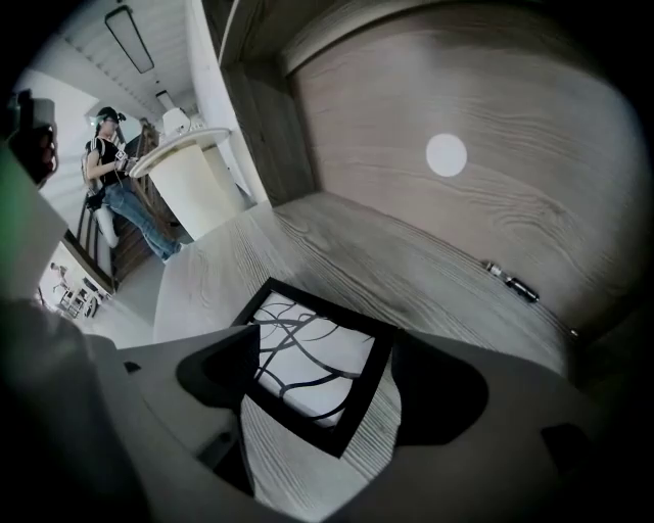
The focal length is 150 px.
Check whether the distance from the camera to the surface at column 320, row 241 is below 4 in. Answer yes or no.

No

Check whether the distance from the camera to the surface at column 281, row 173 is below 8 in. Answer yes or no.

No

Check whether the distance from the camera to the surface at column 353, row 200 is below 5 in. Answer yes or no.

No

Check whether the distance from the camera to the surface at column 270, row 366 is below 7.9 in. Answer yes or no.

Yes

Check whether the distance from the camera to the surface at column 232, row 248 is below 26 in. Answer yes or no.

Yes

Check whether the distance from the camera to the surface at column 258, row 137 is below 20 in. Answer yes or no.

Yes

